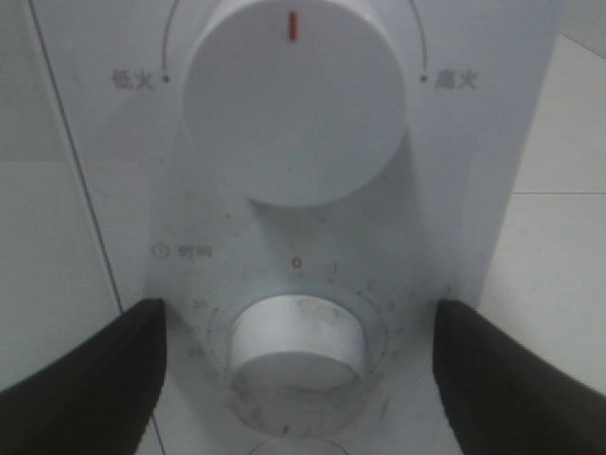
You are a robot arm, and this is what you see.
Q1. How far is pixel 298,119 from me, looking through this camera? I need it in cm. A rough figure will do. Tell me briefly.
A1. In this image, the depth of pixel 298,119 is roughly 8 cm.

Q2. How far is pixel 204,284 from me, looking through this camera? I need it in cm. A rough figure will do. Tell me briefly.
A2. In this image, the depth of pixel 204,284 is roughly 12 cm.

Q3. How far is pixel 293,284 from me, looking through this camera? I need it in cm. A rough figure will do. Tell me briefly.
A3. In this image, the depth of pixel 293,284 is roughly 12 cm.

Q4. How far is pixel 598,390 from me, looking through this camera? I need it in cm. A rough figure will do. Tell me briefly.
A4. In this image, the depth of pixel 598,390 is roughly 25 cm.

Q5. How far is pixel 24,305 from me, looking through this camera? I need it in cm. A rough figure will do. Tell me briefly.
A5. In this image, the depth of pixel 24,305 is roughly 12 cm.

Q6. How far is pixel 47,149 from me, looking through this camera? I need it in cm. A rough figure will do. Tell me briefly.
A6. In this image, the depth of pixel 47,149 is roughly 10 cm.

